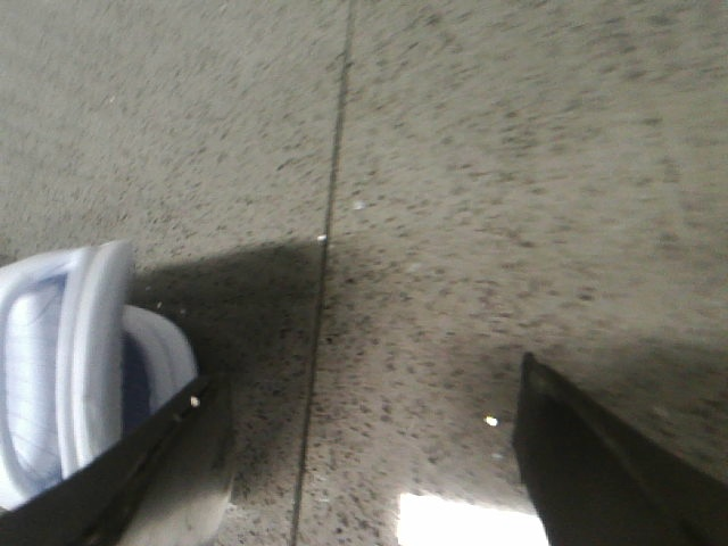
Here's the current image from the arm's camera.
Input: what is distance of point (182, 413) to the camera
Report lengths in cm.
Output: Its depth is about 9.5 centimetres.
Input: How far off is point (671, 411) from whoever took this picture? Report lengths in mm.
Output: 148 millimetres, roughly.
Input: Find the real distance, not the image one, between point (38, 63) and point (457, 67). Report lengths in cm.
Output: ~38.3 centimetres
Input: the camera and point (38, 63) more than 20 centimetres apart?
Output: Yes
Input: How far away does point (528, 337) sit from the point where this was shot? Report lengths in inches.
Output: The camera is 6.8 inches from point (528, 337).
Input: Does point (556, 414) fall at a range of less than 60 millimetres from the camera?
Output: No
